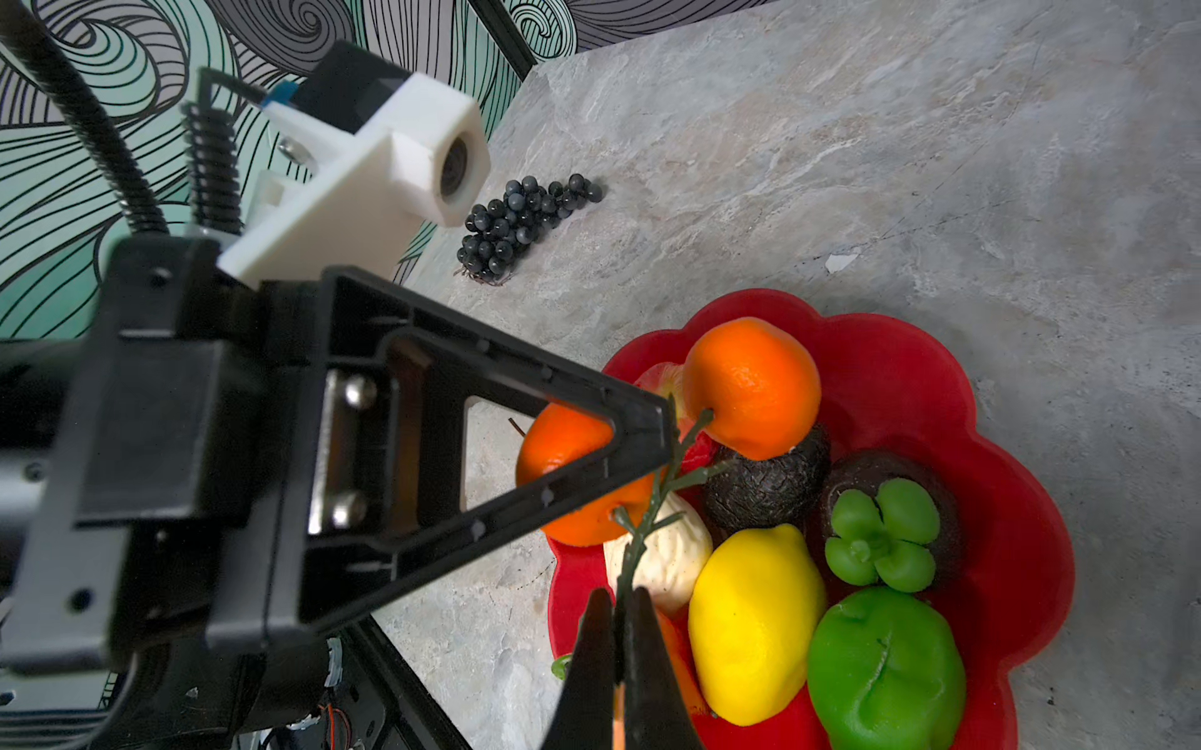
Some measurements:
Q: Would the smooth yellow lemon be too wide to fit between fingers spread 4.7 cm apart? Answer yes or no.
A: Yes.
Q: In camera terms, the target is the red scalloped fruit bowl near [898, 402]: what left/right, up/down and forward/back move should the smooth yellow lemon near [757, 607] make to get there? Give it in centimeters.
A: Right: 8.8 cm, up: 8.4 cm, forward: 3.7 cm.
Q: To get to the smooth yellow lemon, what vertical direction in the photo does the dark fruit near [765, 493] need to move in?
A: Down.
